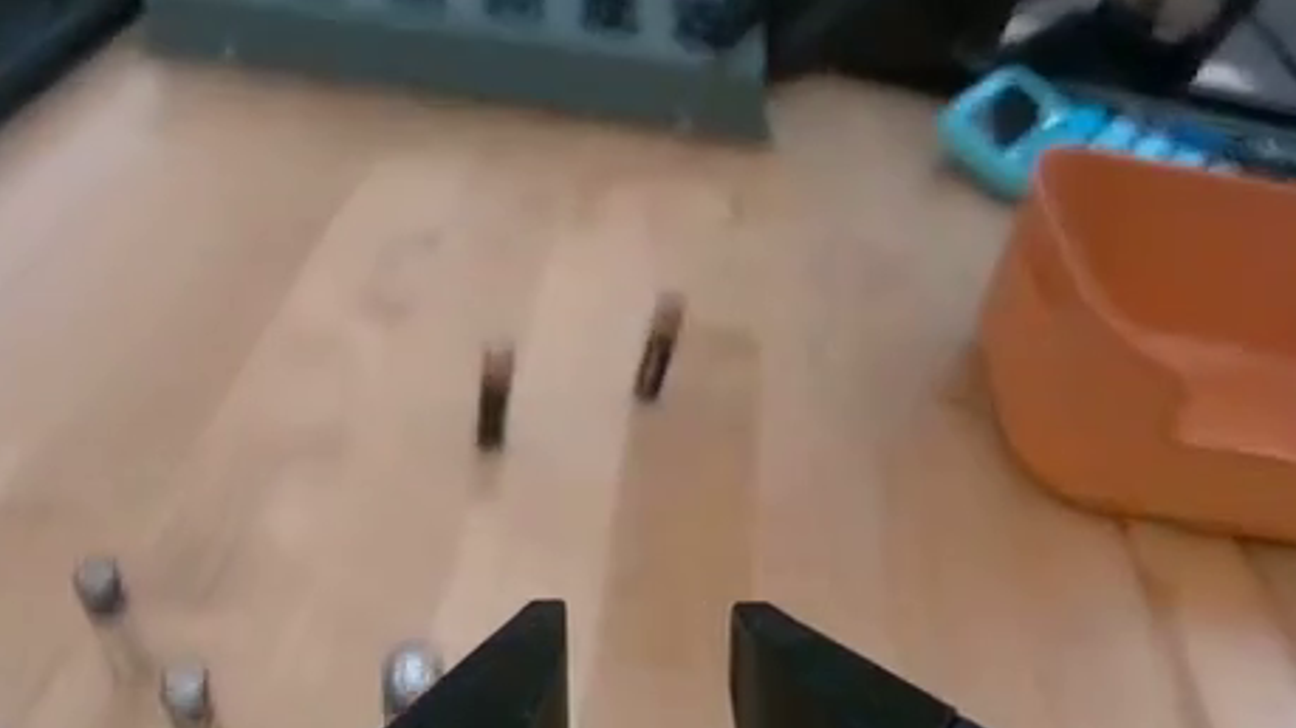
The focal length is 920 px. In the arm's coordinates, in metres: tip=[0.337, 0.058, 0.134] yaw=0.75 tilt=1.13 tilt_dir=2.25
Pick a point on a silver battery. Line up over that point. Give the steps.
Silver battery: pixel (410, 664)
Going straight down, the gripper lands: below the picture
Offset right in the picture ≈ -0.036 m
Offset up in the picture ≈ 0.053 m
Picture right, in the arm's axes = (cos(yaw), sin(yaw)) = (cos(0.75), sin(0.75)) = (0.732, 0.682)
Picture up, in the arm's axes = (-sin(yaw), cos(yaw)) = (-0.682, 0.732)
Move = offset right · picture right + offset up · picture up = -0.036 · (0.732, 0.682) + 0.053 · (-0.682, 0.732) = (-0.062, 0.014) m
New position = tip + move = (0.337, 0.058) + (-0.062, 0.014) = (0.275, 0.072) m
Length of the move = √((-0.062)² + 0.014²) = 0.064 m
Lined up before moving (within 0.02 m)? 0.064 ≥ 0.02, so no
